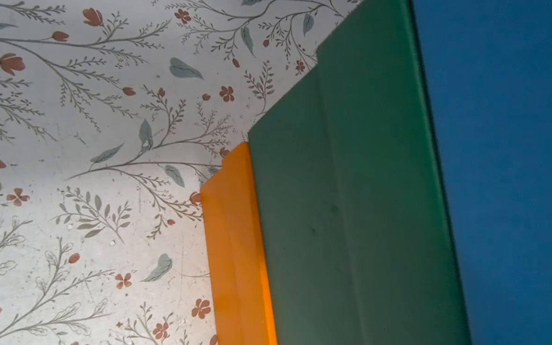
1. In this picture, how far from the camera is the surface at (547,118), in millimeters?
64 mm
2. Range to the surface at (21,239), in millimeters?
226 mm
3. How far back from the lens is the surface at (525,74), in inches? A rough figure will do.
3 in
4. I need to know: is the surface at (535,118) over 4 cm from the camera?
Yes
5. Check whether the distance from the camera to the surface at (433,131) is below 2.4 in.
No
